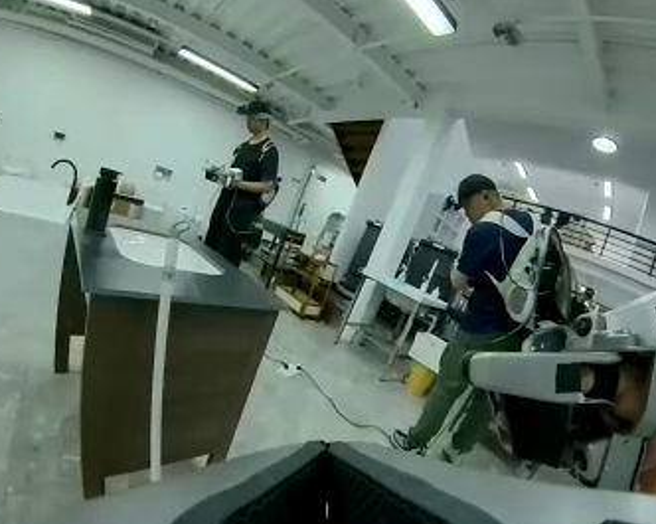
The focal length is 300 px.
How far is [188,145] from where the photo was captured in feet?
14.669

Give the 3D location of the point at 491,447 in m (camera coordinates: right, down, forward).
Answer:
(1.200, 1.315, 1.769)

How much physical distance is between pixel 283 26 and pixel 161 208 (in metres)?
2.995

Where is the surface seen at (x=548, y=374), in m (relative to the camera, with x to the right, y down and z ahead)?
(0.138, 0.066, 0.154)

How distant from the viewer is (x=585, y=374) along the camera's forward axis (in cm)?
14.8

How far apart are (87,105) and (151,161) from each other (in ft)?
4.128

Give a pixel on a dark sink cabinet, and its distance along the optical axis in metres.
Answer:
[218, 370], 0.707 metres

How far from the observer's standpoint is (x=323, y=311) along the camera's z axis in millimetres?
3300

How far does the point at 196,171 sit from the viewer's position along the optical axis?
4650 millimetres

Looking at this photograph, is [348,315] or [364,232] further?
[364,232]

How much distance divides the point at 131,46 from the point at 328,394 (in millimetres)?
4902

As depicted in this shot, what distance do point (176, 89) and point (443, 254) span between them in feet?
14.838

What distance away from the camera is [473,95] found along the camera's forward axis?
2.708 metres

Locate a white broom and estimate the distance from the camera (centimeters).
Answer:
(159, 349), 48.2 centimeters

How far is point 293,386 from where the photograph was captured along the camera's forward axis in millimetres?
1721

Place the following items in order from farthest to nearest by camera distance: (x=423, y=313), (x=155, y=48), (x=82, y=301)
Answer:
(x=155, y=48) → (x=423, y=313) → (x=82, y=301)

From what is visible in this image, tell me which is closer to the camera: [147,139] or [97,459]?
[97,459]

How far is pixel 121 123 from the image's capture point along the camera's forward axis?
377.3 cm

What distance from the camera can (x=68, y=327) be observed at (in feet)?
3.205
